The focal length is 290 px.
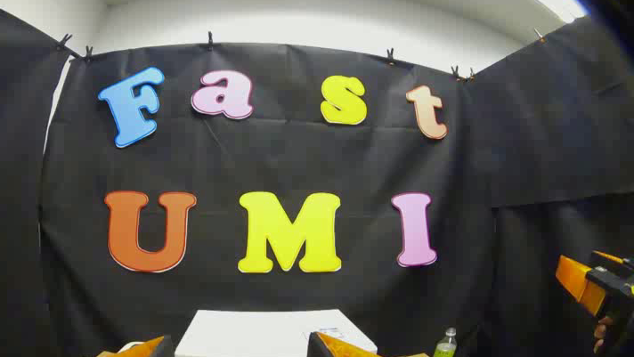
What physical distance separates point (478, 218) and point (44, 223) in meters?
1.588

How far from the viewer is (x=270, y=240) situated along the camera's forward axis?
33.76 inches

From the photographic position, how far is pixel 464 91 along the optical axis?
1.209m

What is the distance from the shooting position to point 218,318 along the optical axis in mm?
589

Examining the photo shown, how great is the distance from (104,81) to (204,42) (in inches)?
17.10

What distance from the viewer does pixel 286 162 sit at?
0.939m

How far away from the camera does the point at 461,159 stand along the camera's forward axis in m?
1.083

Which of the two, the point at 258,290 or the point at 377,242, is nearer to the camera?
the point at 258,290

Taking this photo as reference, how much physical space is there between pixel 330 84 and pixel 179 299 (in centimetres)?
101.7

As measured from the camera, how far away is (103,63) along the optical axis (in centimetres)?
82.3

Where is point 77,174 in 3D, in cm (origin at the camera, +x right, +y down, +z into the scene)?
(-77.4, -4.8, 69.5)

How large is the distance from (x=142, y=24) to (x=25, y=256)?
3.876 feet

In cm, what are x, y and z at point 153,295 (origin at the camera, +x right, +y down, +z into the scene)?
(-49.2, 40.6, 70.2)

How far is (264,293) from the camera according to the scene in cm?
80.7

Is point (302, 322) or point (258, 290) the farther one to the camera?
point (258, 290)

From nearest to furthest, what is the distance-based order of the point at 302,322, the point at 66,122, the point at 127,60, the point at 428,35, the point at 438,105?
the point at 302,322 → the point at 66,122 → the point at 127,60 → the point at 438,105 → the point at 428,35

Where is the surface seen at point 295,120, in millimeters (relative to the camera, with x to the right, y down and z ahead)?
(-69, -231, 983)

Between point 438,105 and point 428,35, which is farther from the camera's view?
point 428,35

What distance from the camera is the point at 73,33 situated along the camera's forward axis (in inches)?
28.16

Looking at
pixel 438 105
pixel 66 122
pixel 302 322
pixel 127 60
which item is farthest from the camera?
pixel 438 105

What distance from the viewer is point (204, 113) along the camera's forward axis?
35.84 inches

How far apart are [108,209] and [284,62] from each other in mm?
885

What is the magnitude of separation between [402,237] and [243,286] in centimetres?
56.4
